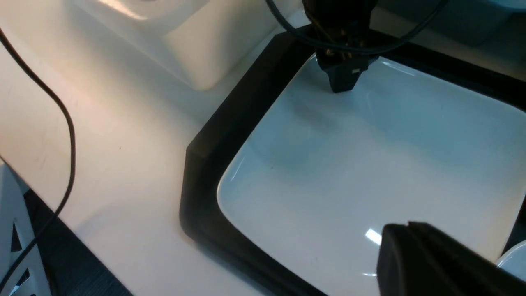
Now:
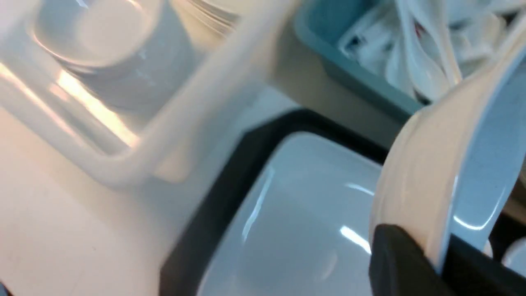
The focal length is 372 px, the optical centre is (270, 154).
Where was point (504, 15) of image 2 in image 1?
out of view
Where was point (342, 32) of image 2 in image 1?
out of view
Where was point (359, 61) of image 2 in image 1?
out of view
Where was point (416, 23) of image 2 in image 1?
out of view
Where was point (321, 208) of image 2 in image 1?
[355, 106]
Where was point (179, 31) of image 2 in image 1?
out of view
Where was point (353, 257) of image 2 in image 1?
[390, 147]
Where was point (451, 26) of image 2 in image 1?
out of view
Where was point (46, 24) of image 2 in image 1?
out of view
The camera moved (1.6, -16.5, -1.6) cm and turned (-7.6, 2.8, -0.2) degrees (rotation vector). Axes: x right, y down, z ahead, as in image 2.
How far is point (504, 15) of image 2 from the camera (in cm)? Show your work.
Match in image 1: out of view, so can't triangulate
Estimated depth: about 43.0 cm
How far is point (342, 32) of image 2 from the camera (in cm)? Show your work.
Match in image 1: out of view, so can't triangulate
Estimated depth: about 46.3 cm
